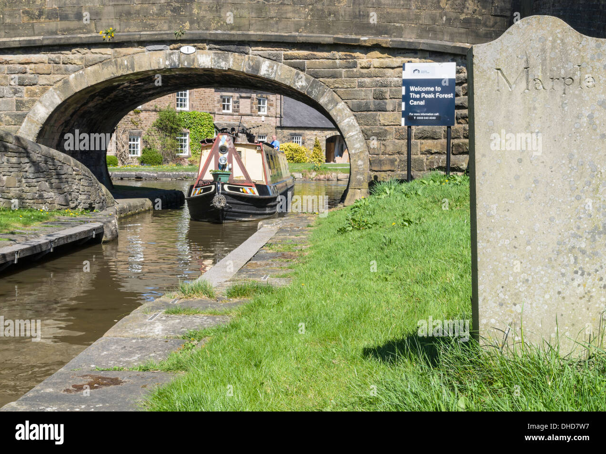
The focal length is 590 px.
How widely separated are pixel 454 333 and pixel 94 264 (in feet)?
24.2

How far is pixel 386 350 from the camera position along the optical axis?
3381 millimetres

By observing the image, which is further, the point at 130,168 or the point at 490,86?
the point at 130,168

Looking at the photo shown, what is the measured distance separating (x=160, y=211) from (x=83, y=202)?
5255 millimetres

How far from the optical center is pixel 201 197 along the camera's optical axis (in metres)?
15.6

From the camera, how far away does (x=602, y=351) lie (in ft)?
9.18

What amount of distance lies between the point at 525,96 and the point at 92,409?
2624mm

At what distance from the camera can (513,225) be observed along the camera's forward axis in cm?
284

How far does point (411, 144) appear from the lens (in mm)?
13167

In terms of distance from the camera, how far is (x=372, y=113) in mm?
13682

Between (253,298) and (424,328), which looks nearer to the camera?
(424,328)

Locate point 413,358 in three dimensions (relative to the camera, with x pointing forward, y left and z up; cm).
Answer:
(306, -57, -69)

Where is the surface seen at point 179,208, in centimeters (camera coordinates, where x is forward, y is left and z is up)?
(1982, 418, 62)

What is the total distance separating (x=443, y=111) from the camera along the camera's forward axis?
469 inches

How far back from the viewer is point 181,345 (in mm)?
4046

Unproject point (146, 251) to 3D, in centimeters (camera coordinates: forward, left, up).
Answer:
(1072, 286, -45)

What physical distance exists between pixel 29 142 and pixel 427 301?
9486 mm

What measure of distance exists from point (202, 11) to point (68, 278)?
309 inches

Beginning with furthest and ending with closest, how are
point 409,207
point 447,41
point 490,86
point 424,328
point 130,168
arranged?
point 130,168, point 447,41, point 409,207, point 424,328, point 490,86

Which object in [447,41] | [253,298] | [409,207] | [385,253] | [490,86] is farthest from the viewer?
[447,41]

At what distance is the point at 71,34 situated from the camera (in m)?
13.8

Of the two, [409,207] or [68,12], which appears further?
[68,12]

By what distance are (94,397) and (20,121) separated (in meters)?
12.8
